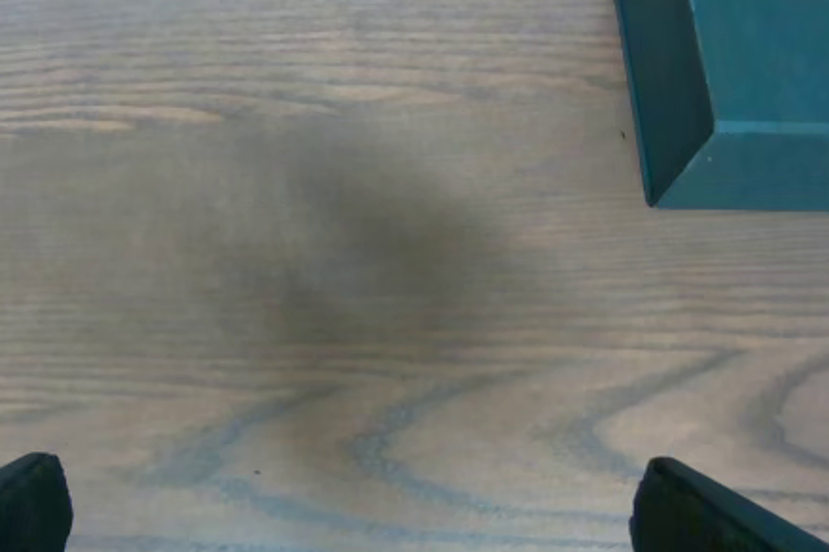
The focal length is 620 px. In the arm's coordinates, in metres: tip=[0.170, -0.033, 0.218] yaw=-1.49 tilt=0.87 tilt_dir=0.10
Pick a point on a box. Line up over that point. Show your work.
Box: pixel (784, 21)
Where the gripper would land: (351, 522)
Error right in the image ≈ 0.221 m
Error up in the image ≈ 0.236 m
Image right, in the arm's axes = (cos(yaw), sin(yaw)) = (cos(-1.49), sin(-1.49)) = (0.081, -0.997)
Image up, in the arm's axes = (-sin(yaw), cos(yaw)) = (0.997, 0.081)
Move = error right · image right + error up · image up = 0.221 · (0.081, -0.997) + 0.236 · (0.997, 0.081) = (0.253, -0.201) m
Goal = tip + move = (0.170, -0.033) + (0.253, -0.201) = (0.423, -0.234) m
Distance to move = √(0.253² + (-0.201)²) = 0.323 m
Lined up before the move (within 0.02 m)? 0.323 ≥ 0.02, so no
